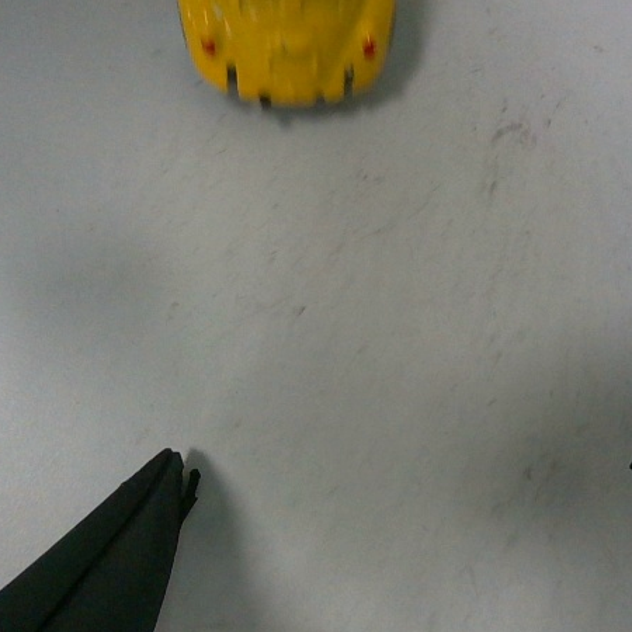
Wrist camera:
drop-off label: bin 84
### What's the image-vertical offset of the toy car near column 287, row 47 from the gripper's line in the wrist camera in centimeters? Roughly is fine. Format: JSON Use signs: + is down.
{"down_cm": -6}

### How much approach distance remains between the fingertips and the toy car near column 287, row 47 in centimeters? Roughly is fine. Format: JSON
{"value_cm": 5}

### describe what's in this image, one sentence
A yellow toy car is partly in view at the top of a scuffed pale grey surface, with a dark gripper finger at the lower left.

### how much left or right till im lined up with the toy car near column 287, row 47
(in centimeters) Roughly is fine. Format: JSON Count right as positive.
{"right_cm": -2}

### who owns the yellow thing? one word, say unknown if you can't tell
Unknown

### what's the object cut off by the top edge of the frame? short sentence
It's a yellow toy car.

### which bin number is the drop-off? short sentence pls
The drop-off is bin 84.

